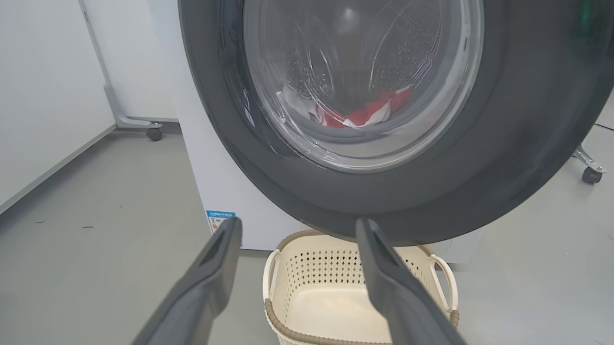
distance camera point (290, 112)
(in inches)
I'd say 18.4in.
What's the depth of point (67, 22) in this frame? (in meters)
Depth: 0.851m.
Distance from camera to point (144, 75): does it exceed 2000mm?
no
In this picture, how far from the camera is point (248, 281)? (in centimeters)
Around 58.3cm.
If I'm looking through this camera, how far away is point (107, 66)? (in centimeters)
Close to 100.8cm.
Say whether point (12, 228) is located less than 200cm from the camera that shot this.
yes
